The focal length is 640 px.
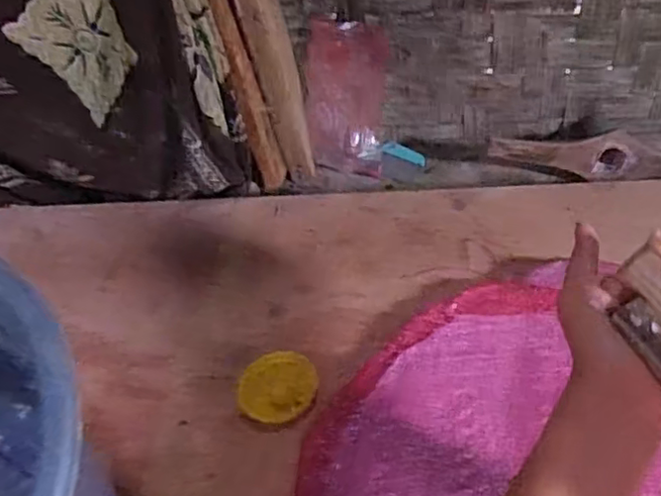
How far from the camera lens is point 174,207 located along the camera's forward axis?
2.302 feet

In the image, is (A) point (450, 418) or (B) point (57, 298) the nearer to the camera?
(A) point (450, 418)

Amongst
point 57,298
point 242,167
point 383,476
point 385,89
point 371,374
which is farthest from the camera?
point 385,89

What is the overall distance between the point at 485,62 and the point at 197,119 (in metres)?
0.337

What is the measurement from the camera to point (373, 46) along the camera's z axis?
29.72 inches

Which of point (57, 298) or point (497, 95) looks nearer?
point (57, 298)

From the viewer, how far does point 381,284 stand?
1.973ft

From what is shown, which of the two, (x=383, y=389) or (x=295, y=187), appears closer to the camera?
(x=383, y=389)

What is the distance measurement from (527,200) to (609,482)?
383 millimetres

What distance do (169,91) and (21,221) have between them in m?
0.195

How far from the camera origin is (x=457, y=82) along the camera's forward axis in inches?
31.12

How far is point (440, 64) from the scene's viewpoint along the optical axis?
776 mm

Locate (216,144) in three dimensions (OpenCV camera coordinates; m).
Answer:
(-0.106, -0.101, 0.679)

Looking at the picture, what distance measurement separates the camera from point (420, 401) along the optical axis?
51.0cm

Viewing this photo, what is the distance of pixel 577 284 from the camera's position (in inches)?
13.69

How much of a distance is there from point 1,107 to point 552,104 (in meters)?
0.596

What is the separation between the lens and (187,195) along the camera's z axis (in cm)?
71.2

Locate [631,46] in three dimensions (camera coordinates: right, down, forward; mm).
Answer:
(350, -237, 709)

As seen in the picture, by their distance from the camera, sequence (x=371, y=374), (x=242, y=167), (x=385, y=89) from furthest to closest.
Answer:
(x=385, y=89), (x=242, y=167), (x=371, y=374)

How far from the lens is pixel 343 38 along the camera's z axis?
2.437 feet

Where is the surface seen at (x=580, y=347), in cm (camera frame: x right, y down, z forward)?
(13.8, 5.5, 33.5)

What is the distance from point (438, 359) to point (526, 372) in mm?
75

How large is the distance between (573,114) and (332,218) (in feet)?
1.198
